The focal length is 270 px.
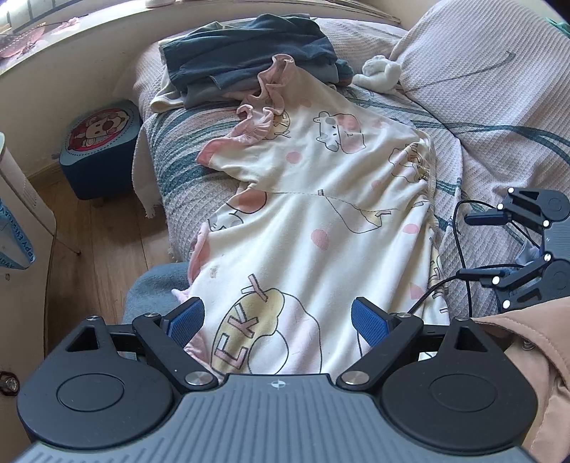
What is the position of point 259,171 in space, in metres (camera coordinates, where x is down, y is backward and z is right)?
(-0.076, -0.295, -0.019)

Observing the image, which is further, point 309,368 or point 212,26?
point 212,26

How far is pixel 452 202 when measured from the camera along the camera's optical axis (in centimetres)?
35.9

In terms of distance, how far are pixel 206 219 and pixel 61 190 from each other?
84.2 centimetres

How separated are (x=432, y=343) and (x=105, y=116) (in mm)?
889

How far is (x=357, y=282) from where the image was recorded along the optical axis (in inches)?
9.44

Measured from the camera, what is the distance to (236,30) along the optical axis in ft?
1.166

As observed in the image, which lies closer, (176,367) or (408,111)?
(176,367)

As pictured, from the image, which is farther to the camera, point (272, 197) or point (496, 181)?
point (496, 181)

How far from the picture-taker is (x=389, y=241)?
11.41 inches

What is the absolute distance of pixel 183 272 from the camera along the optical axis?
256mm

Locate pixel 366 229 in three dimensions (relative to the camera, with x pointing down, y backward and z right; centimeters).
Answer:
(-1.0, -29.6, 10.4)

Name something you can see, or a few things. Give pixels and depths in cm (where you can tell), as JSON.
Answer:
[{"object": "pillow", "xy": [481, 71]}, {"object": "white stuffed toy", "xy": [378, 71], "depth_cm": 48.3}, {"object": "blue stool", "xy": [100, 142], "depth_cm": 55.6}, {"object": "cream dress", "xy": [321, 221], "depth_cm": 27.1}]

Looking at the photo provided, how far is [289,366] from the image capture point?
6.53 inches

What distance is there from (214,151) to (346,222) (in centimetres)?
17.6

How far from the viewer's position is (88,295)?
0.582 meters

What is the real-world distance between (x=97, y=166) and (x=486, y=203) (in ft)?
2.905

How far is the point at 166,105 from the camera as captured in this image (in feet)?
1.244
